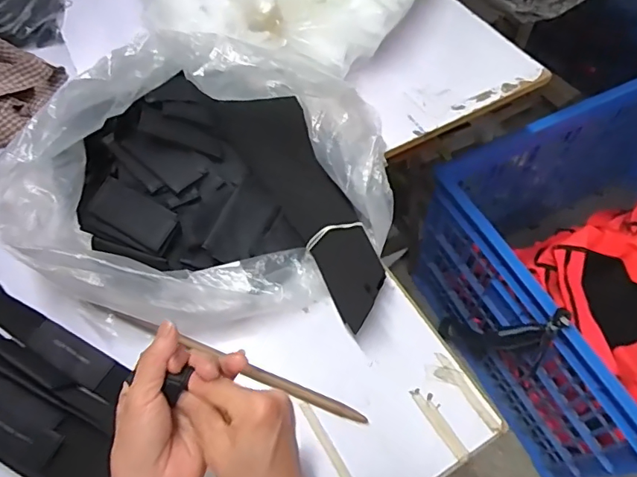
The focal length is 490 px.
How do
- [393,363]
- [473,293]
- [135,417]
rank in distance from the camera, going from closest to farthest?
[135,417] < [393,363] < [473,293]

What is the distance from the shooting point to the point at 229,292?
527 mm

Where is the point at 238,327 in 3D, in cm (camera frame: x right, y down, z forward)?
(-8.9, 9.8, 54.0)

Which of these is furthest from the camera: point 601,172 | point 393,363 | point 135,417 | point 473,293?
point 601,172

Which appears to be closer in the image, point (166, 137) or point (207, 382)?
point (207, 382)

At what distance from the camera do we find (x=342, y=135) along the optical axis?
0.561 m

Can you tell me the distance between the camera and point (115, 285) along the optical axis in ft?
1.699

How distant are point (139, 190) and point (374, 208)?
0.896 feet

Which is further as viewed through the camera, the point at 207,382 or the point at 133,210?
the point at 133,210

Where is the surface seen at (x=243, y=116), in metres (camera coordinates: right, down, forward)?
(-0.097, -0.157, 0.614)

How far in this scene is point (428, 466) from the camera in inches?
18.77

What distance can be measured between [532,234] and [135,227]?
1229 mm

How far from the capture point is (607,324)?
118.4 centimetres

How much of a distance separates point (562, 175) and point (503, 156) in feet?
1.092

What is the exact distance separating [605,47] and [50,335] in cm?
169.5

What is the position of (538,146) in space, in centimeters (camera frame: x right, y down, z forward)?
(49.7, -20.9, 110.0)

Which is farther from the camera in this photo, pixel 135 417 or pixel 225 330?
pixel 225 330

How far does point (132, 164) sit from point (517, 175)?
3.010 ft

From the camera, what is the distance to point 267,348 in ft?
1.802

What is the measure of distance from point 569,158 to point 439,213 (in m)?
0.402

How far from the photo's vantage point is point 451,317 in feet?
4.187

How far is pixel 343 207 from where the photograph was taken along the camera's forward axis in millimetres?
592

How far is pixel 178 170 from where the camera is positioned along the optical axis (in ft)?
1.880
